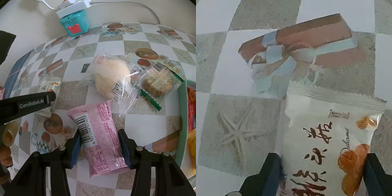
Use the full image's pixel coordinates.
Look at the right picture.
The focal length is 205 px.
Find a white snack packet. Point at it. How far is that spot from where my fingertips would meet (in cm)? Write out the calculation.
Where the fingertips would meet: at (319, 159), depth ≈ 13.1 cm
White snack packet: at (327, 154), depth ≈ 11.6 cm
Ahead = object depth - fingertip depth = 11.6 - 13.1 = -1.5 cm
Right of the fingertips ≈ 0.5 cm
Down from the fingertips ≈ -0.7 cm
Total distance = √(ahead² + right² + down²) = √((-1.5)² + 0.5² + (-0.7)²) = 1.7 cm
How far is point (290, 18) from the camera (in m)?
0.17
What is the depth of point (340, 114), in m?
0.12
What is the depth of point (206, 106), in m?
0.15
